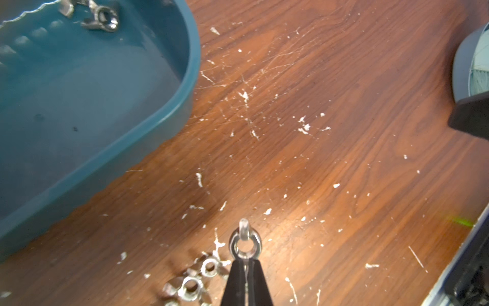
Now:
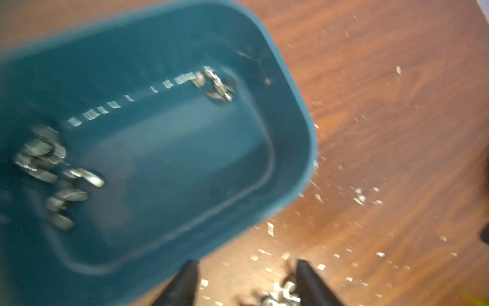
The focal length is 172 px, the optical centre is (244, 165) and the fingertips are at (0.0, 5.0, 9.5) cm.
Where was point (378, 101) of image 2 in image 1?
[313, 12]
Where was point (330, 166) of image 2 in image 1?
[263, 95]
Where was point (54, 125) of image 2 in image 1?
out of view
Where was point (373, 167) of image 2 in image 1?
[316, 90]
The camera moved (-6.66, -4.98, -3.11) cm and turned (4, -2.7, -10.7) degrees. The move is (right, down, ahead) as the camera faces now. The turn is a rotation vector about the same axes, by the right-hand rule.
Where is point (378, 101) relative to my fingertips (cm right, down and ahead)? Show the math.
Match in image 1: (313, 12)
Lens distortion: small, but non-square pixels can throw off triangulation
Depth: about 23.5 cm
Right of the camera: about 18.3 cm
Down from the camera: about -8.3 cm
From the fingertips = (right, down, depth) - fingertips = (18.3, -8.3, 23.5) - (0.0, 5.0, 9.5) = (18.3, -13.3, 14.0) cm
Would closing now pinch that exact spot? no
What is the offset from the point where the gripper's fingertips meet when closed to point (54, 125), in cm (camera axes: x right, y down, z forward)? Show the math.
Match in image 1: out of view, so can't triangulate
Depth: about 15.6 cm
Right of the camera = (x - centre x) * depth / focal length = (54 - 244) * 15.6 / 172 = -17.2 cm
Down from the camera = (y - centre y) * depth / focal length = (125 - 165) * 15.6 / 172 = -3.6 cm
From the fingertips = (right, down, depth) - fingertips = (-17.2, -3.6, 15.6) - (0.0, 5.0, 9.5) = (-17.2, -8.6, 6.1) cm
Would closing now pinch that exact spot? no
